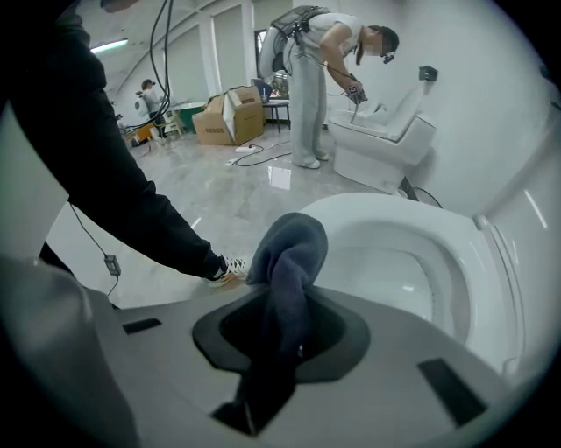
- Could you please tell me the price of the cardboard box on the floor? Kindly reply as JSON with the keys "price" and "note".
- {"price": null, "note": "The price can't be told from the photo."}
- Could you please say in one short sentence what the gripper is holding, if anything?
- The gripper is holding a dark blue-grey cloth.
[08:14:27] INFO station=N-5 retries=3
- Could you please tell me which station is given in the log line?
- Station N-5
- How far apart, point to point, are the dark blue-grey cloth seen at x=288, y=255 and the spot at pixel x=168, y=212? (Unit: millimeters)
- 338 millimetres.
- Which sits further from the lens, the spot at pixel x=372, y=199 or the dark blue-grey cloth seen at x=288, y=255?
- The spot at pixel x=372, y=199.
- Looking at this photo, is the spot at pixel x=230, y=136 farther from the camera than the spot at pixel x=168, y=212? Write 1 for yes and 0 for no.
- 1
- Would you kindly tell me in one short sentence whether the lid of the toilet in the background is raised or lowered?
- The lid of the background toilet is raised.
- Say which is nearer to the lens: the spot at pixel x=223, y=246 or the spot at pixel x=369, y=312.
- The spot at pixel x=369, y=312.
